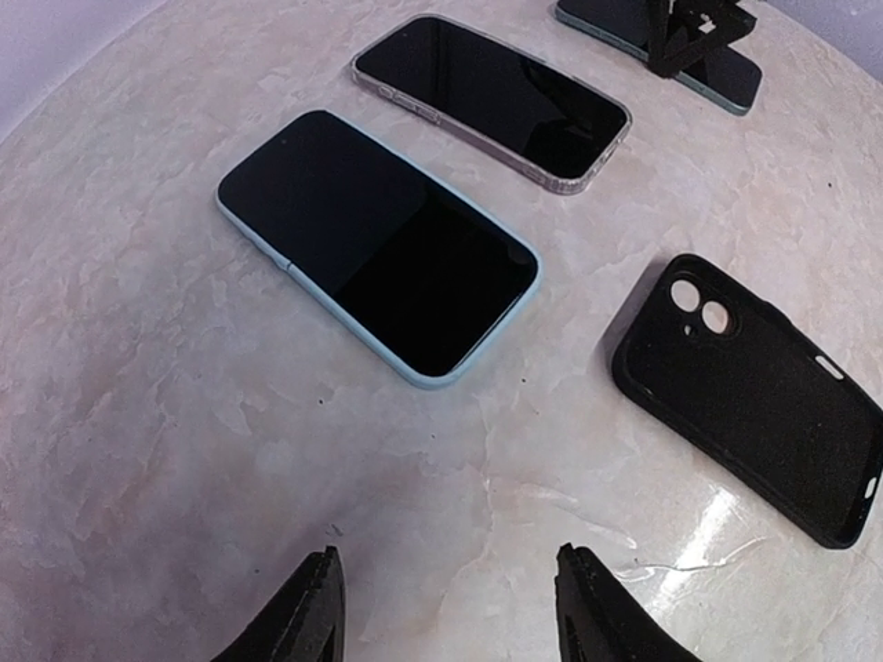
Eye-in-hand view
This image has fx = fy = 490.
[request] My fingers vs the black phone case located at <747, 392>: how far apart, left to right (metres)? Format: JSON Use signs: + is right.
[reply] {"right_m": 0.13}
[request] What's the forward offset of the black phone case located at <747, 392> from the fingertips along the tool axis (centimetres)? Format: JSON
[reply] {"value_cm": 9}
